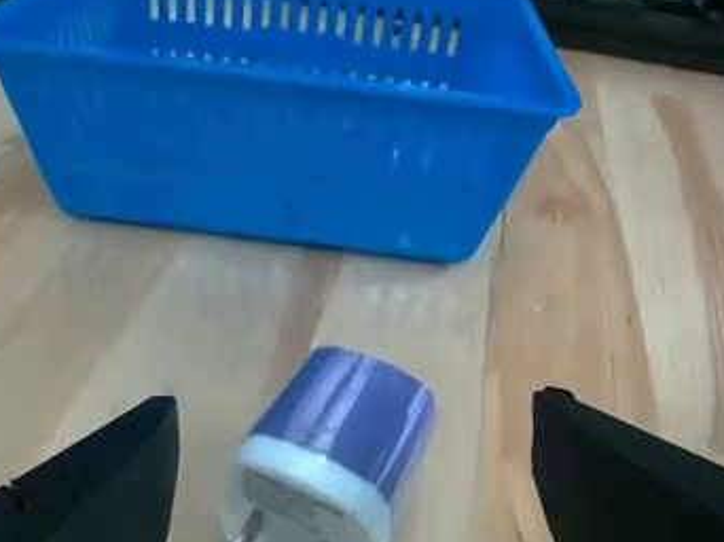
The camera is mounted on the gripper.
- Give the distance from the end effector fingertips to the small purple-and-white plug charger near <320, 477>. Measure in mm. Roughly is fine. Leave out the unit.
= 11
